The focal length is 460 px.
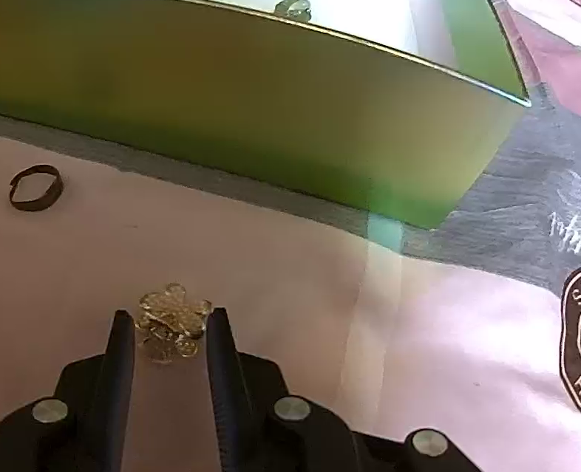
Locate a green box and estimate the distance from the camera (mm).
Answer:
(179, 74), 135 mm

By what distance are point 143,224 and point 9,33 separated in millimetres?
85

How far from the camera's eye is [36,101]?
15.3 cm

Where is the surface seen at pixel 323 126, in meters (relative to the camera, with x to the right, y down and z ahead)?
(0.012, -0.035, 0.147)

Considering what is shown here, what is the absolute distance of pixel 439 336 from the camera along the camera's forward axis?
0.524 ft

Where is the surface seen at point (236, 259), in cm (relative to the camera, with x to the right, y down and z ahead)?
(-1.8, 0.8, 15.7)

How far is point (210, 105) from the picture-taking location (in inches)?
5.73

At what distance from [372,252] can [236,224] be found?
52 mm

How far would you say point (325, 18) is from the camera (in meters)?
0.248

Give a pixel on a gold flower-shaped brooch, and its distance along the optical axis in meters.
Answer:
(171, 314), 0.133 meters

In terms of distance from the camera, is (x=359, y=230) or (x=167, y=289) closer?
(x=167, y=289)

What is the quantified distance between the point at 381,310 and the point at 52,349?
112mm

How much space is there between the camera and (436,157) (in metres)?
0.150

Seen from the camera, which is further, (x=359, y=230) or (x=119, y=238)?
(x=359, y=230)

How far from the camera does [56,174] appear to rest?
0.510 ft

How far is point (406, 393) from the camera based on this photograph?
0.482ft

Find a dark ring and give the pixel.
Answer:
(35, 188)

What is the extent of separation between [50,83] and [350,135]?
11.0cm

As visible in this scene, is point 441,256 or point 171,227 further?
point 441,256

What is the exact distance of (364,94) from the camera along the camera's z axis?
133mm
